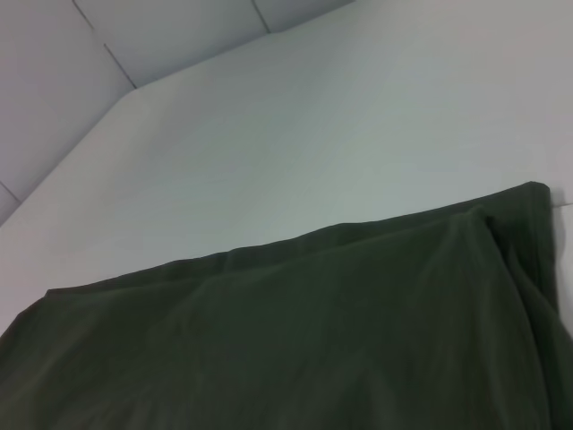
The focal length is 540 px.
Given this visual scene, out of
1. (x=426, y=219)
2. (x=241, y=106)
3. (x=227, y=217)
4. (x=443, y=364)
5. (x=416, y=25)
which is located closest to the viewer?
(x=443, y=364)

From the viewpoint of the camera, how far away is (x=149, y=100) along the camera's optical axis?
107.0 centimetres

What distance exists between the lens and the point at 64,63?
109.8 cm

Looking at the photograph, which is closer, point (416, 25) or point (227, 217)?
point (227, 217)

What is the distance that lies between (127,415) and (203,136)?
0.452 metres

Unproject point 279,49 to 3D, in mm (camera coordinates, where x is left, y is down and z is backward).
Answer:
(20, -277, -903)

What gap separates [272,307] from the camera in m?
0.409

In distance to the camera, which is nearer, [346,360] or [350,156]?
[346,360]

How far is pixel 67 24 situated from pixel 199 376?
0.958 m

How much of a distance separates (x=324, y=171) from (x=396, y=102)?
0.113 m

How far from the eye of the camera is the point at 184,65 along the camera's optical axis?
1.129 m

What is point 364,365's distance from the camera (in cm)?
32.3

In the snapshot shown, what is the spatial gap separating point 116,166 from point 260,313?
54.2cm

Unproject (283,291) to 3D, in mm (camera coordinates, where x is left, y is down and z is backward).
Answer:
(6, 58, -417)

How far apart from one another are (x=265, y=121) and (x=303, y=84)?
80 millimetres

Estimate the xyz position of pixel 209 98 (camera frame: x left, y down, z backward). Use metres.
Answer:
(0.134, -0.195, -0.893)

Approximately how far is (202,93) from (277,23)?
0.638 feet

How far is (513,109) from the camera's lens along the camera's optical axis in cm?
45.3

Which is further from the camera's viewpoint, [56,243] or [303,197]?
[56,243]

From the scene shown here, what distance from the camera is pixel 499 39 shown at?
558 millimetres

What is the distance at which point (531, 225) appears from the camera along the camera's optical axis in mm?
342

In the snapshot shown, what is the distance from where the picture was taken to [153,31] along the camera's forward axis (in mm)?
1100

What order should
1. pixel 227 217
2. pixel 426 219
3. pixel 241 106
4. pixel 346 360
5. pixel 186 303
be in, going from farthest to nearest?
pixel 241 106 > pixel 227 217 > pixel 186 303 > pixel 426 219 > pixel 346 360
